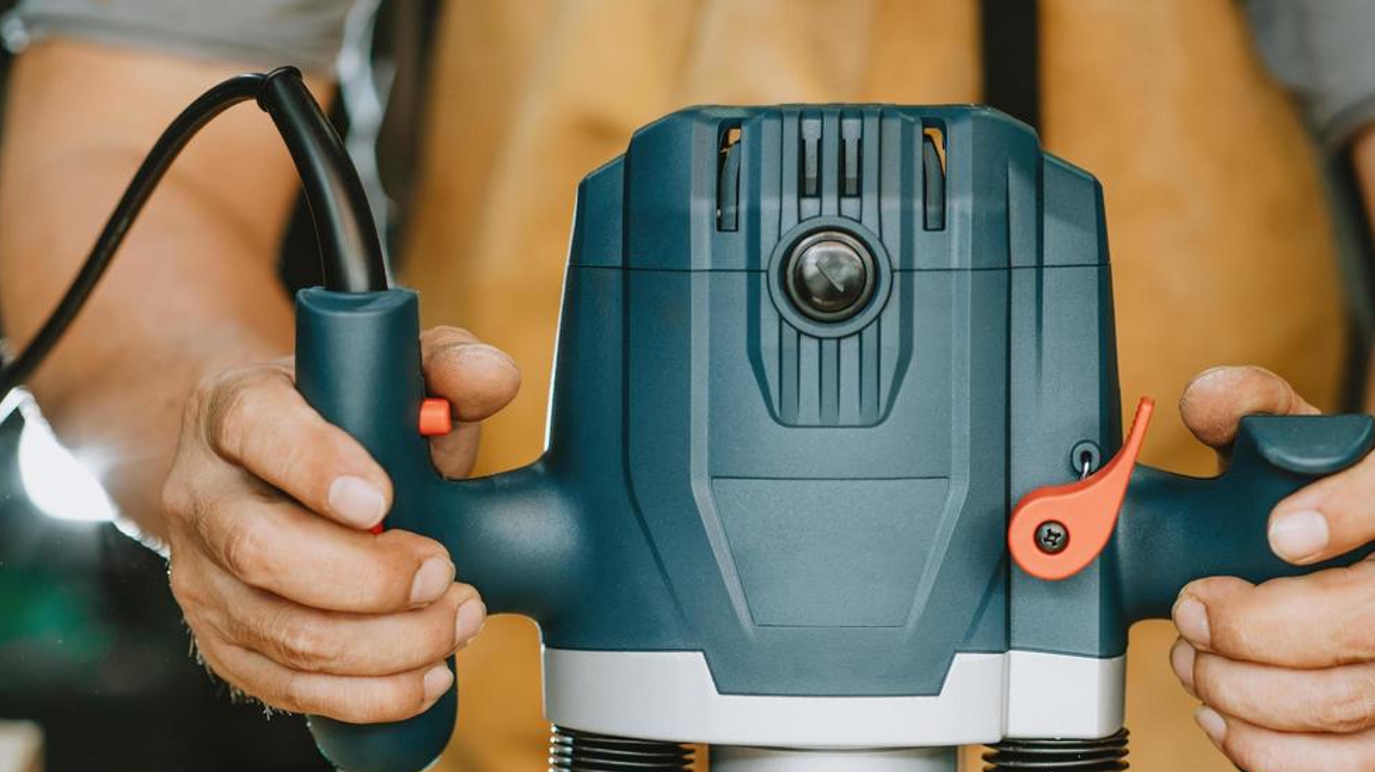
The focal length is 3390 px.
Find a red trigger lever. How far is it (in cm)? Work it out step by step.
Location: (1075, 513)
Endpoints: (1023, 570), (1150, 399)
Apparent span = √((1150 − 1023)² + (570 − 399)²) = 213 px
Real span ≈ 5.8 cm
Depth = focal length × real span / apparent span = 3390 × 5.8 / 213 = 92.3 cm
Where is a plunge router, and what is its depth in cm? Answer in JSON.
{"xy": [827, 560], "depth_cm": 92.9}
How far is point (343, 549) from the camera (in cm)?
95.2
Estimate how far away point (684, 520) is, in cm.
93.8
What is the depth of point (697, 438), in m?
0.935
